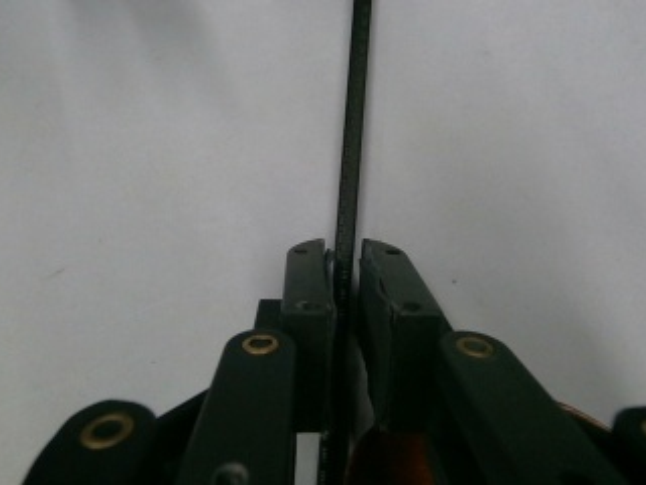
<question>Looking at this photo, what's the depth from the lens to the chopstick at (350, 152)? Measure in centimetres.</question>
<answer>12.7 centimetres</answer>
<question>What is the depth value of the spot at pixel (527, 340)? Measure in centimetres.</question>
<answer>11.2 centimetres</answer>
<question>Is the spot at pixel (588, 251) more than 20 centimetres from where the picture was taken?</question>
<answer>no</answer>
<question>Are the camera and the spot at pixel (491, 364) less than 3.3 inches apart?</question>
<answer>yes</answer>
